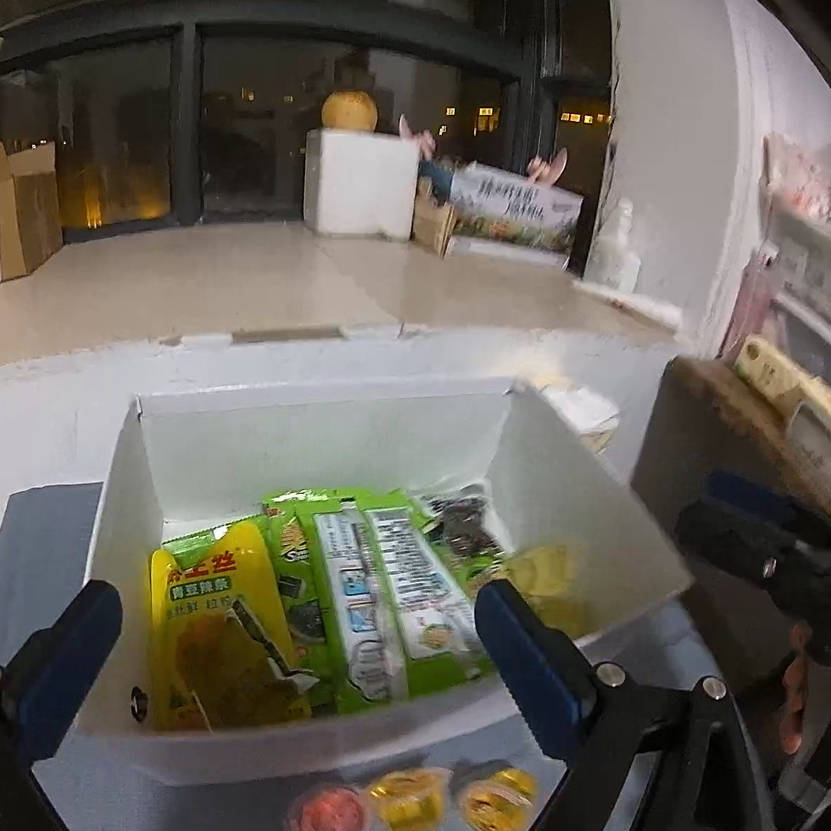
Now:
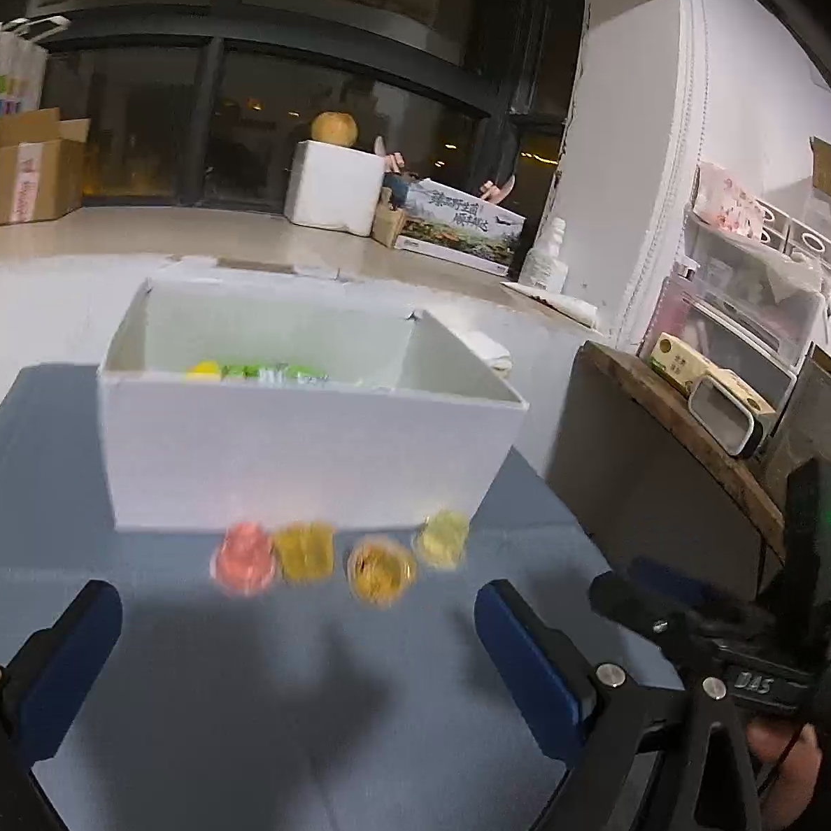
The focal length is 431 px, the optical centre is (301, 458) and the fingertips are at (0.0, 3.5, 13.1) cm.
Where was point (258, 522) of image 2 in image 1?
[344, 785]
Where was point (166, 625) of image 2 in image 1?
out of view
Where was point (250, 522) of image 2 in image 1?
[333, 786]
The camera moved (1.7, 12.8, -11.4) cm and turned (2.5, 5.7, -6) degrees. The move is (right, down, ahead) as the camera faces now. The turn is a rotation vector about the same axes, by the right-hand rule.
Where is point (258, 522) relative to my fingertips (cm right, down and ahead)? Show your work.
Match in image 1: (344, 785)
Lens distortion: too large to triangulate
Depth ≈ 29.7 cm
Right of the camera = (x - centre x) · depth / focal length = (258 - 301) · 29.7 / 431 = -3.0 cm
Down from the camera = (y - centre y) · depth / focal length = (522 - 458) · 29.7 / 431 = 4.4 cm
Offset = (right, down, depth) - fingertips = (-3.0, 4.4, 29.7) - (0.0, 3.5, 13.1) = (-3.0, 0.9, 16.6) cm
Between the fingers? no
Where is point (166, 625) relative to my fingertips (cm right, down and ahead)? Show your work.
Match in image 1: out of view, so can't triangulate
Depth ≈ 23.0 cm
Right of the camera ≈ -7.9 cm
Down from the camera ≈ 9.8 cm
Offset = (right, down, depth) - fingertips = (-7.9, 9.8, 23.0) - (0.0, 3.5, 13.1) = (-7.9, 6.3, 9.9) cm
Between the fingers? no
